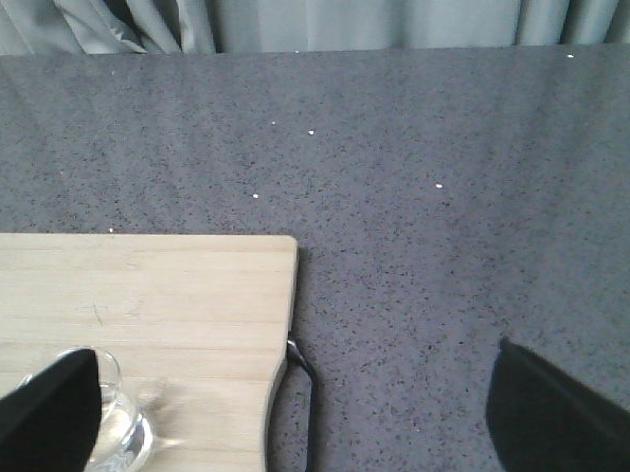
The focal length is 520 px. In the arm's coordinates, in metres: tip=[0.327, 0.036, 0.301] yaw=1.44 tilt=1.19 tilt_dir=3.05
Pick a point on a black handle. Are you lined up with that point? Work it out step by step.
Black handle: at (295, 359)
Where the gripper would land, going straight down: below the image
Error right in the image ~ -0.021 m
Error up in the image ~ 0.120 m
Image right, in the arm's axes = (cos(yaw), sin(yaw)) = (cos(1.44), sin(1.44)) = (0.130, 0.991)
Image up, in the arm's axes = (-sin(yaw), cos(yaw)) = (-0.991, 0.130)
Move = error right * image right + error up * image up = -0.021 * (0.130, 0.991) + 0.120 * (-0.991, 0.130) = (-0.122, -0.005) m
Goal = tip + move = (0.327, 0.036) + (-0.122, -0.005) = (0.205, 0.031) m
Length of the move = sqrt((-0.122)**2 + (-0.005)**2) = 0.122 m
Lined up (within 0.02 m)? 0.122 >= 0.02, so no
